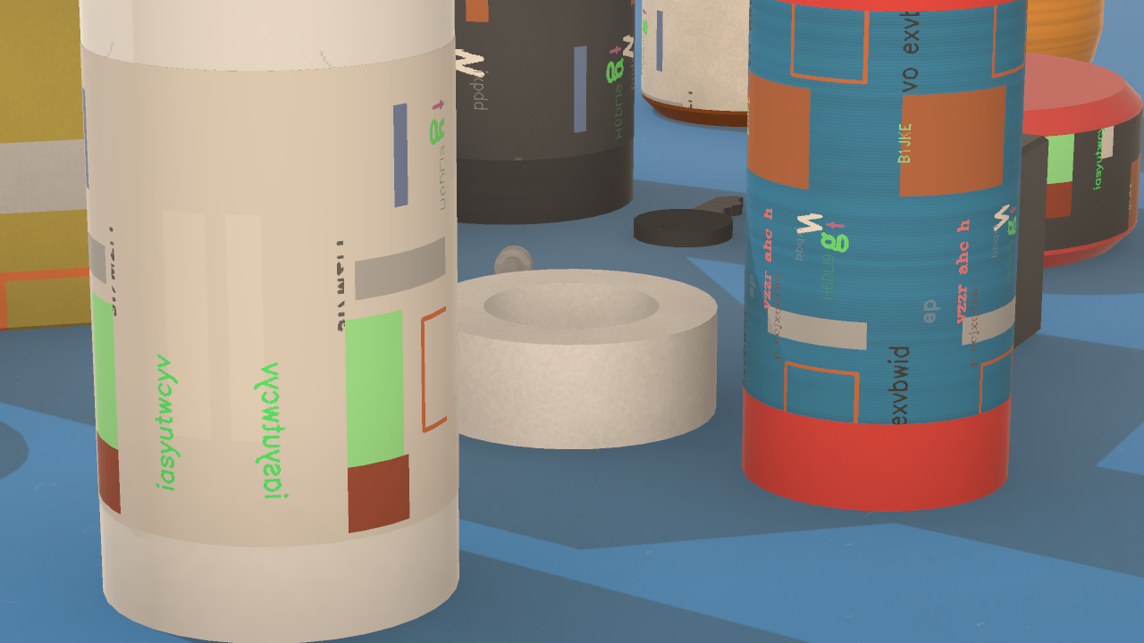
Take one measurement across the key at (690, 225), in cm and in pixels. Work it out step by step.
Real size ≈ 2.3 cm
Opposite edges: (635, 238), (731, 217)
Size in pixels = √((731 - 635)² + (238 - 217)²) = 98 px
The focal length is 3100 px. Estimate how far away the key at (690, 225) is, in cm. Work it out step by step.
Depth = focal length · real size / size in pixels = 3100 · 2.3 / 98 = 72.8 cm
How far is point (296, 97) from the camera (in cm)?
43.2
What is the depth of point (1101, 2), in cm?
79.0
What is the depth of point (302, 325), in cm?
44.1
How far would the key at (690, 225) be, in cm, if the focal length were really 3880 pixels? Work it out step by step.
Depth = focal length · real size / size in pixels = 3880 · 2.3 / 98 = 91.1 cm
